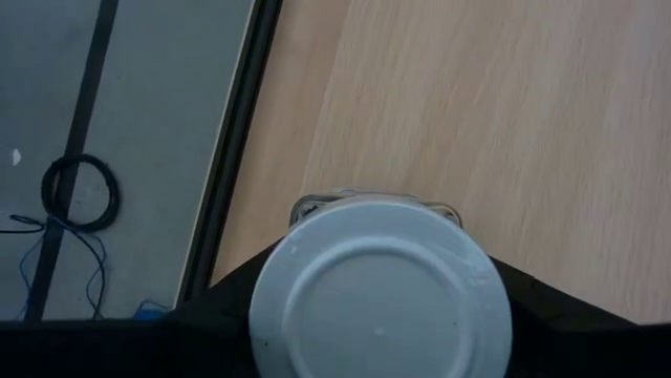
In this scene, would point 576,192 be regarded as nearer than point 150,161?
Yes

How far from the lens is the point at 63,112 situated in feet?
4.127

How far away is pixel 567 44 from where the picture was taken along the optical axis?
0.163 metres

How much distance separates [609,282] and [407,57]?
14.3 centimetres

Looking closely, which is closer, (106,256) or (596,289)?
(596,289)

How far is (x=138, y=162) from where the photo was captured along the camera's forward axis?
1203mm

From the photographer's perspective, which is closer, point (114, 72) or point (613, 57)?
point (613, 57)

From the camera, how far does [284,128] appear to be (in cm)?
33.3

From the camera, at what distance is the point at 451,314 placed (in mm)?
61

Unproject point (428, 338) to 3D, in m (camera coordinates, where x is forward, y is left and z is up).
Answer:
(0.060, -0.016, -0.026)

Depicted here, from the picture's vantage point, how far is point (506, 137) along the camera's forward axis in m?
0.163

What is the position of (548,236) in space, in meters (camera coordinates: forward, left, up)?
(0.158, -0.099, -0.021)

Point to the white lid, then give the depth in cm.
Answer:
(381, 289), 6.1 cm

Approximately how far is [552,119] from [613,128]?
0.028 m

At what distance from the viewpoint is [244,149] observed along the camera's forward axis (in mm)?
334

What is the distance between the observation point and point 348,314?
62 millimetres

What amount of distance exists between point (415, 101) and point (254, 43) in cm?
22.0

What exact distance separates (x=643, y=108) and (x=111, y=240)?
142.2cm
